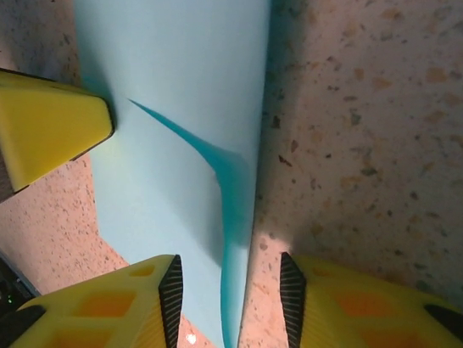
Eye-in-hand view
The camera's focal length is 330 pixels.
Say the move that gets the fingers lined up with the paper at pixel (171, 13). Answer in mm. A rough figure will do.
17 left; 65 up
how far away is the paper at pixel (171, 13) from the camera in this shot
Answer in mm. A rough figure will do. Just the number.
93
